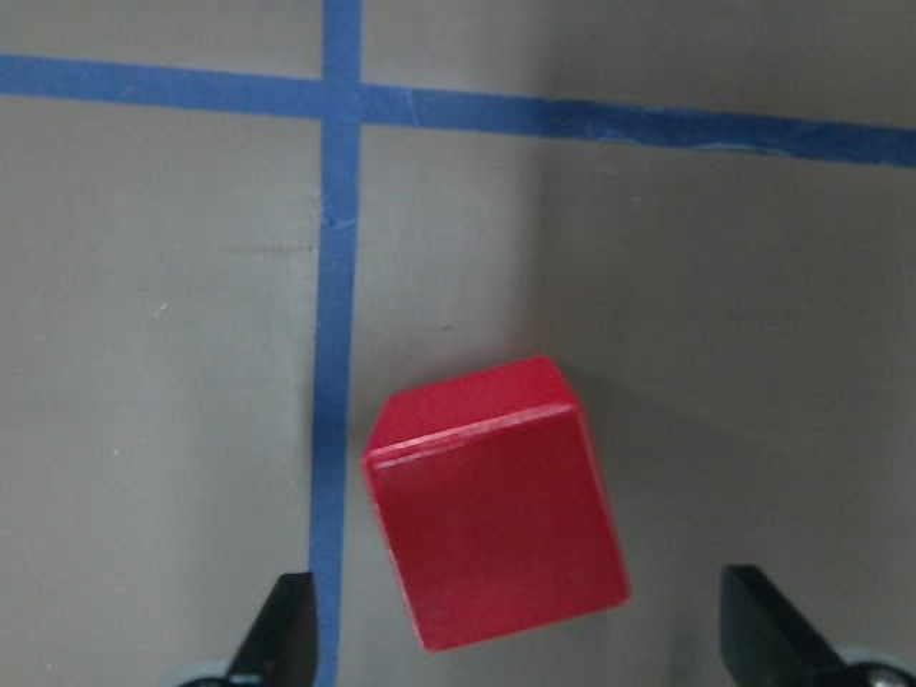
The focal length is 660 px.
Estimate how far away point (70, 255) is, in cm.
18.0
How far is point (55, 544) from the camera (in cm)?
19.6
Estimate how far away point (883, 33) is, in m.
0.170
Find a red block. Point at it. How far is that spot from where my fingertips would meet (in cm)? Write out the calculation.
Where the fingertips would meet: at (513, 584), depth: about 16.0 cm
Red block: at (481, 468), depth: about 14.0 cm
Ahead = object depth - fingertip depth = 14.0 - 16.0 = -2.0 cm
Right of the fingertips: about -0.8 cm
Down from the fingertips: about -3.2 cm
Distance = sqrt(ahead^2 + right^2 + down^2) = sqrt((-2.0)^2 + (-0.8)^2 + (-3.2)^2) = 3.9 cm
